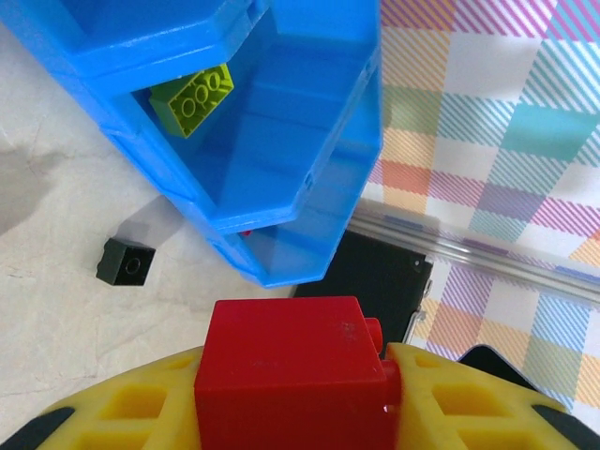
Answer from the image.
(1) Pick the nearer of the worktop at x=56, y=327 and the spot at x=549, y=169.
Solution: The worktop at x=56, y=327
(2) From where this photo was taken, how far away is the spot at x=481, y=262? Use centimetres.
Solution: 77.8 cm
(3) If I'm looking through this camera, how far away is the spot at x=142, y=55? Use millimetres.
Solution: 164 mm
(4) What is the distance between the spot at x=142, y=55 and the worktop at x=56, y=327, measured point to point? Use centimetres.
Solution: 20.5 cm
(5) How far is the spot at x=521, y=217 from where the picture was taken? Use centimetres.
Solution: 62.4 cm
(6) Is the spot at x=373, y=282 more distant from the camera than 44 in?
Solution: Nope
